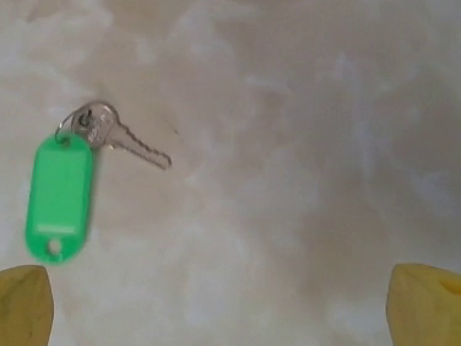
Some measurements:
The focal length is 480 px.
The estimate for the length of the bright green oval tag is 47 mm.
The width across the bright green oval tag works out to 23 mm.
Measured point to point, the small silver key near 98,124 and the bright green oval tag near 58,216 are 38 mm apart.
